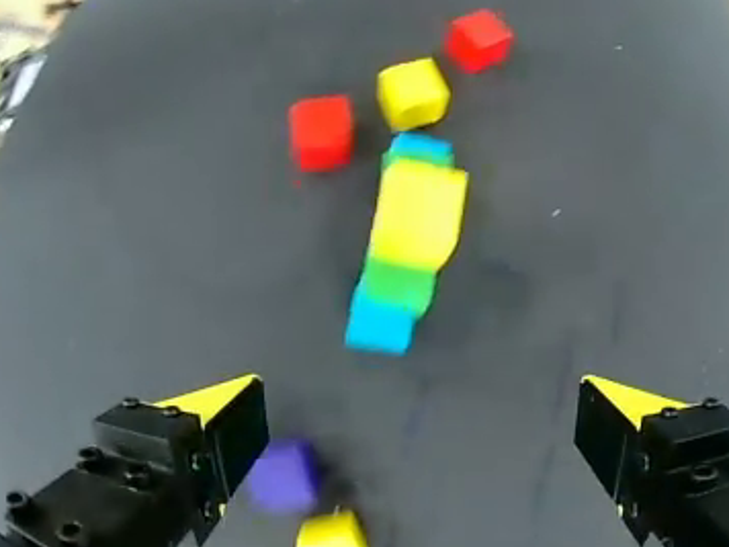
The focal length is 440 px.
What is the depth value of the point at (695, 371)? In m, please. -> Approximately 0.230 meters.
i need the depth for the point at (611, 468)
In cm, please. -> That's 7.5 centimeters.
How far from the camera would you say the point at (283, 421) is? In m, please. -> 0.230 meters from the camera.
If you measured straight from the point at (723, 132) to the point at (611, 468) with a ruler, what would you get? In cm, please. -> My estimate is 35.9 centimeters.
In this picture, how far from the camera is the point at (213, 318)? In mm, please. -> 241 millimeters.
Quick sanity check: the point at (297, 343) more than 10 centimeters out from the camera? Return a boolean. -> True
